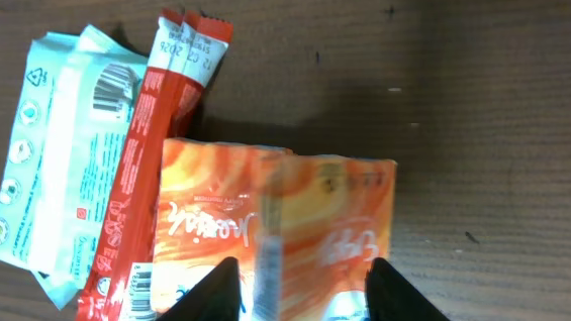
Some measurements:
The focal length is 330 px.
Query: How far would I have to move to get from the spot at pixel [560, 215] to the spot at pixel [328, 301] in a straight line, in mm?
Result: 106
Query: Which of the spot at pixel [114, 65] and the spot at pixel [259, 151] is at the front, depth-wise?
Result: spot at pixel [259, 151]
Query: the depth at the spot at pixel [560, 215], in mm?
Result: 131
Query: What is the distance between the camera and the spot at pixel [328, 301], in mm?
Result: 106
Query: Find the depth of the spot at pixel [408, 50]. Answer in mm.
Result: 143
